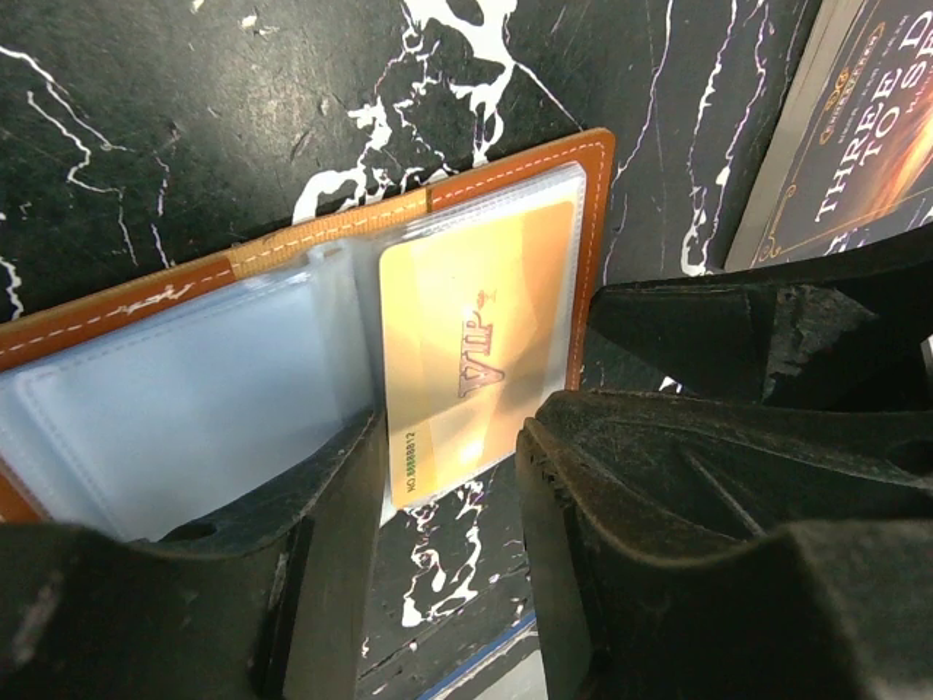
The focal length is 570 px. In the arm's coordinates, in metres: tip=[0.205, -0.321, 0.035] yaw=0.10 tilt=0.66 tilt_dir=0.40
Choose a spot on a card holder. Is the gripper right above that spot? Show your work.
Card holder: pixel (143, 426)
Where the gripper would land: (434, 412)
Error right in the picture ≈ -0.063 m
Error up in the picture ≈ 0.030 m, ignoring height (the point only appears below the landing spot because of the viewpoint)
Picture right, in the arm's axes = (cos(yaw), sin(yaw)) = (cos(0.10), sin(0.10)) = (0.995, 0.100)
Picture up, in the arm's axes = (-sin(yaw), cos(yaw)) = (-0.100, 0.995)
Move = error right · picture right + error up · picture up = -0.063 · (0.995, 0.100) + 0.030 · (-0.100, 0.995) = (-0.066, 0.024) m
Goal = tip + move = (0.205, -0.321) + (-0.066, 0.024) = (0.139, -0.297) m
Length of the move = √((-0.066)² + 0.024²) = 0.070 m
Lined up (within 0.02 m)? 0.070 ≥ 0.02, so no
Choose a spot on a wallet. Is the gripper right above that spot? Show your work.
Wallet: pixel (161, 394)
Where the gripper would land: (434, 412)
Error right in the picture ≈ -0.059 m
Error up in the picture ≈ 0.036 m
Picture right, in the arm's axes = (cos(yaw), sin(yaw)) = (cos(0.10), sin(0.10)) = (0.995, 0.100)
Picture up, in the arm's axes = (-sin(yaw), cos(yaw)) = (-0.100, 0.995)
Move = error right · picture right + error up · picture up = -0.059 · (0.995, 0.100) + 0.036 · (-0.100, 0.995) = (-0.062, 0.030) m
Goal = tip + move = (0.205, -0.321) + (-0.062, 0.030) = (0.143, -0.291) m
Length of the move = √((-0.062)² + 0.030²) = 0.069 m
Lined up (within 0.02 m)? 0.069 ≥ 0.02, so no
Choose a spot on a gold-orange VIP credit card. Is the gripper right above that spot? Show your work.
Gold-orange VIP credit card: pixel (477, 292)
Where the gripper would land: (434, 412)
Error right in the picture ≈ 0.014 m
Error up in the picture ≈ 0.032 m
Picture right, in the arm's axes = (cos(yaw), sin(yaw)) = (cos(0.10), sin(0.10)) = (0.995, 0.100)
Picture up, in the arm's axes = (-sin(yaw), cos(yaw)) = (-0.100, 0.995)
Move = error right · picture right + error up · picture up = 0.014 · (0.995, 0.100) + 0.032 · (-0.100, 0.995) = (0.011, 0.033) m
Goal = tip + move = (0.205, -0.321) + (0.011, 0.033) = (0.216, -0.288) m
Length of the move = √(0.011² + 0.033²) = 0.035 m
Lined up (within 0.02 m)? 0.035 ≥ 0.02, so no
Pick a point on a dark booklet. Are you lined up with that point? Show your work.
Dark booklet: pixel (847, 178)
Where the gripper would land: (434, 412)
Error right in the picture ≈ 0.209 m
Error up in the picture ≈ 0.015 m
Picture right, in the arm's axes = (cos(yaw), sin(yaw)) = (cos(0.10), sin(0.10)) = (0.995, 0.100)
Picture up, in the arm's axes = (-sin(yaw), cos(yaw)) = (-0.100, 0.995)
Move = error right · picture right + error up · picture up = 0.209 · (0.995, 0.100) + 0.015 · (-0.100, 0.995) = (0.206, 0.036) m
Goal = tip + move = (0.205, -0.321) + (0.206, 0.036) = (0.411, -0.285) m
Length of the move = √(0.206² + 0.036²) = 0.209 m
Lined up (within 0.02 m)? 0.209 ≥ 0.02, so no
